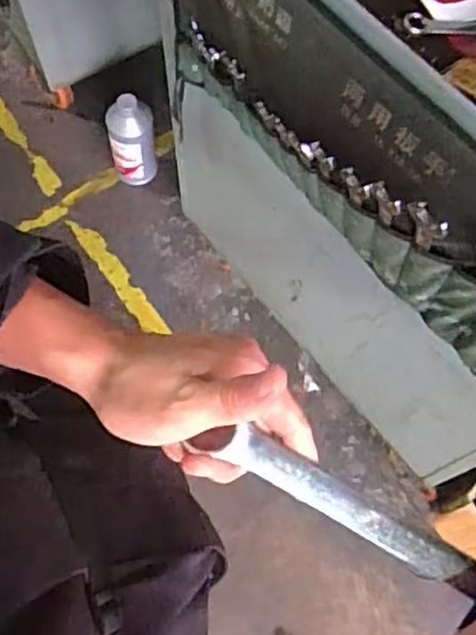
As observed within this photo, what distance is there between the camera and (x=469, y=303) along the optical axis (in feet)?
2.23

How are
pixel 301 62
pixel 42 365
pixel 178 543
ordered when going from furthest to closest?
pixel 301 62
pixel 178 543
pixel 42 365

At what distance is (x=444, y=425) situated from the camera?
100.7 centimetres

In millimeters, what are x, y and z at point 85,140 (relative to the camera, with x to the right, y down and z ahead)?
(-371, -433, 1681)

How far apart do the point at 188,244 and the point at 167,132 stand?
0.32 m

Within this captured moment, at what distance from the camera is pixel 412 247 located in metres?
0.67

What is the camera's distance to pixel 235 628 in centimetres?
132.9

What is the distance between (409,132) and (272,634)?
1.03 meters

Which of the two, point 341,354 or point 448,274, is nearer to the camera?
point 448,274

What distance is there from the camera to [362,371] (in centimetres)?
113.4

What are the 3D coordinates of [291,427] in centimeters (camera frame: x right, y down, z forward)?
(2.8, 5.6, 37.0)

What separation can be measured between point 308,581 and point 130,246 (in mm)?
788

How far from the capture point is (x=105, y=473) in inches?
17.96

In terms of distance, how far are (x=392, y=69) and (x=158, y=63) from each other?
1.07 metres

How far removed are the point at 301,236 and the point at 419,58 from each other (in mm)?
486

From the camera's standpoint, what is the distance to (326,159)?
667 millimetres

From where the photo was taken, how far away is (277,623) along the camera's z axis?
132.3 cm

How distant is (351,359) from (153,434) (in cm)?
84.1

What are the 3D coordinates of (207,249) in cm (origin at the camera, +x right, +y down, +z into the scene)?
(-6.4, -14.9, 150.7)

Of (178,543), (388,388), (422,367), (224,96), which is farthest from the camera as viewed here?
(388,388)

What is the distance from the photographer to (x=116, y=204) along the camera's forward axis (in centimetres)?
167.3

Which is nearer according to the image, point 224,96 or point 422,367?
point 224,96

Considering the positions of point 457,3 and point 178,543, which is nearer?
point 178,543
